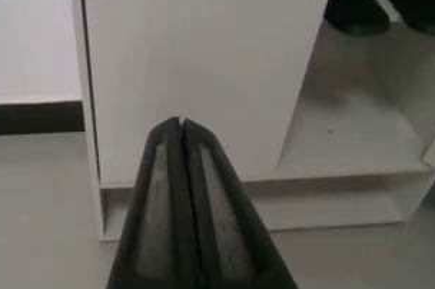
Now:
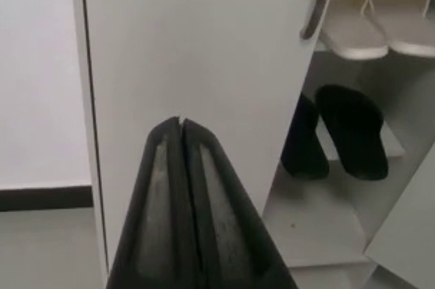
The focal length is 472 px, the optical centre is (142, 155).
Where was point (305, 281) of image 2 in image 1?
[346, 207]
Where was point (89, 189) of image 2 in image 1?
[79, 107]
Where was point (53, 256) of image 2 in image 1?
[35, 184]
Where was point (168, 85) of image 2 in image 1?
out of view
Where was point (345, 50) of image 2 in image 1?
out of view
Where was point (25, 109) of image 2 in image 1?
out of view
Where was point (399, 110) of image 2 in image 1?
out of view
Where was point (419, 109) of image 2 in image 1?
out of view
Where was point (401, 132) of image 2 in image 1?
out of view
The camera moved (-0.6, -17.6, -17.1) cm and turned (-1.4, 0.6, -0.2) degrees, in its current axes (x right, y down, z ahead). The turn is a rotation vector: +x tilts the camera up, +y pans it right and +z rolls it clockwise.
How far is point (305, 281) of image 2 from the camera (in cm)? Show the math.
Match in image 1: (346, 207)
Lens distortion: small
Without the rotation = (346, 207) rotated by (1.4, -0.6, 0.2) degrees = (340, 196)
Shift in y = 196 - 281 = -85 px
Pixels from centre = 196 - 155 = 41 px
Depth = (focal length * move down - pixels from centre * move ahead) / shift = (472 * (-17.6) - 41 * (-17.1)) / (-85) = (-8307.2 - (-701.1)) / (-85) = -7606.1 / (-85) = 89.5 cm
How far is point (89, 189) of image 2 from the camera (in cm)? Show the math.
Match in image 1: (79, 107)
Lens distortion: small
Without the rotation = (79, 107) rotated by (1.4, -0.6, 0.2) degrees = (74, 95)
Shift in y = 95 - 189 = -94 px
Pixels from centre = 95 - 155 = -60 px
Depth = (focal length * move down - pixels from centre * move ahead) / shift = (472 * (-17.6) - (-60) * (-17.1)) / (-94) = (-8307.2 - 1026) / (-94) = -9333.2 / (-94) = 99.3 cm
